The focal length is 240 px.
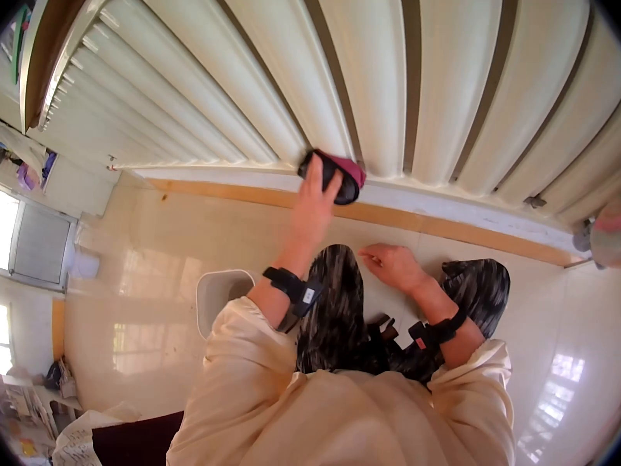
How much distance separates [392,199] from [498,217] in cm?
33.2

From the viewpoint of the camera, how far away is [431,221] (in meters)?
0.753

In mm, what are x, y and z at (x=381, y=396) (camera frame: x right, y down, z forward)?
(107, 244, 285)

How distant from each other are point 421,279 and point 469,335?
129 millimetres

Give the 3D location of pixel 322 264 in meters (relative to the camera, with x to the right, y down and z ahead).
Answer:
(0.030, 0.080, 0.602)

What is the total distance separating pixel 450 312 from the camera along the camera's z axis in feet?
1.057

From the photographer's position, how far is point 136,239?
1.599m

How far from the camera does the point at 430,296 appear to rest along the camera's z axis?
34.3 centimetres

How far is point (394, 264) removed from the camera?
37.8 cm

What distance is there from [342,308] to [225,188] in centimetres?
70.0

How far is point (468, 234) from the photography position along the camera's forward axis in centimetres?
71.0

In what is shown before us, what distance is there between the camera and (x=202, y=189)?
3.394 ft

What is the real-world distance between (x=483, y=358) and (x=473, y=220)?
44.4 cm

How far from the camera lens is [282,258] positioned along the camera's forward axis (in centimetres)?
41.7

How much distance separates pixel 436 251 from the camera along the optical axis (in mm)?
828

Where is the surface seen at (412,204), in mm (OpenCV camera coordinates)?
(302, -83, 659)

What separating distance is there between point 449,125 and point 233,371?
42.4 cm

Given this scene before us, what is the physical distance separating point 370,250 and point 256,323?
0.242 meters

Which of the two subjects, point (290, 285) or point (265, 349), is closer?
point (265, 349)
